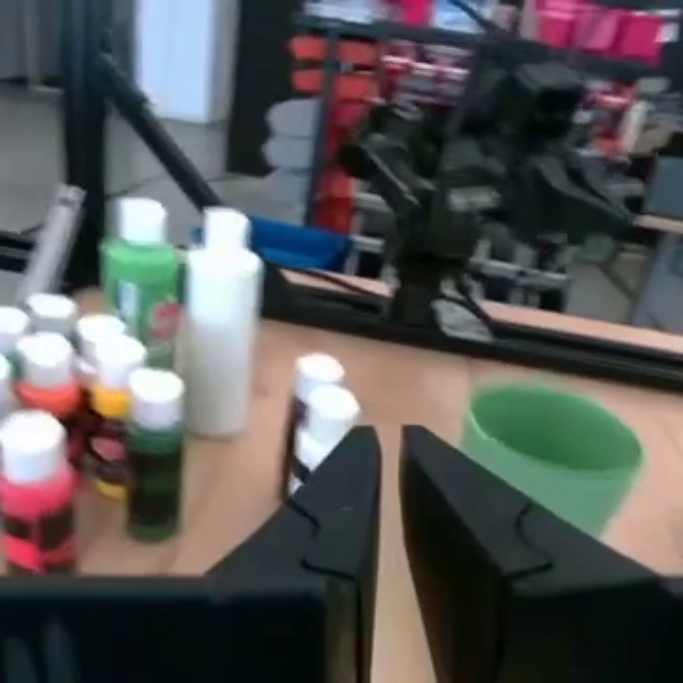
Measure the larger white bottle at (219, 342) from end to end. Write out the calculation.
Real size ≈ 16.5 cm
Edges: (214, 437), (228, 210)
Apparent size = √((228 − 214)² + (437 − 210)²) = 227 px
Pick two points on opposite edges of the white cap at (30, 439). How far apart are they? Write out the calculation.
Real size ≈ 3.3 cm
Edges: (30, 410), (30, 482)
Apparent size = 482 − 410 = 72 px
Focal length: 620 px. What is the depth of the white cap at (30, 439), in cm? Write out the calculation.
Distance = focal length × real size ÷ apparent size = 620 × 3.3 ÷ 72 = 28.4 cm
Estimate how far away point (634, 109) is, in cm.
196.6
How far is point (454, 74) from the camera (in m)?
2.00
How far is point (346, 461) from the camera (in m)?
0.09
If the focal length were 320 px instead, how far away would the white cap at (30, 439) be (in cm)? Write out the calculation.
Distance = focal length × real size ÷ apparent size = 320 × 3.3 ÷ 72 = 14.7 cm
